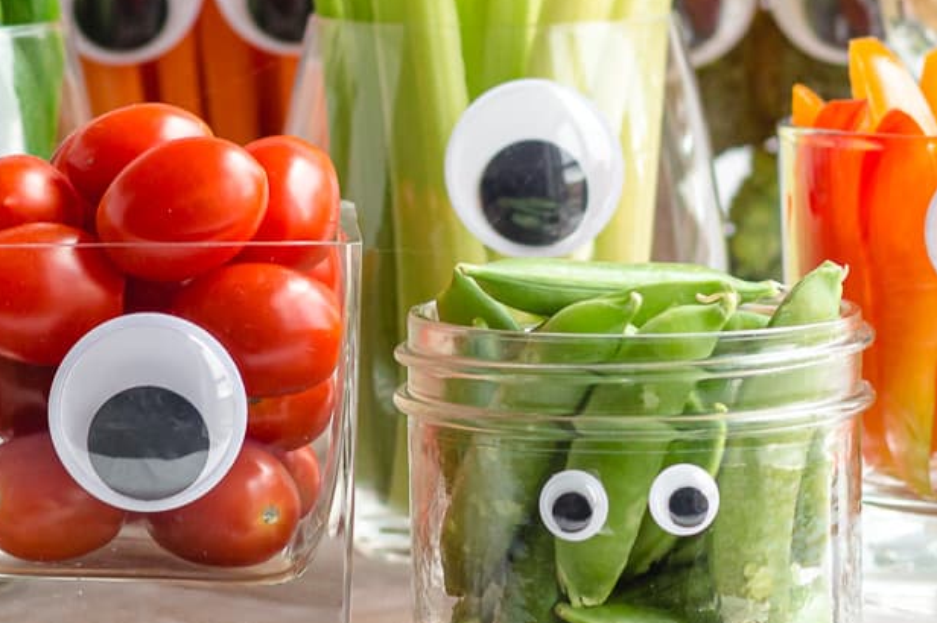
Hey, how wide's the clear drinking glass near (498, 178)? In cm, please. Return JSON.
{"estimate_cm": 8.9}

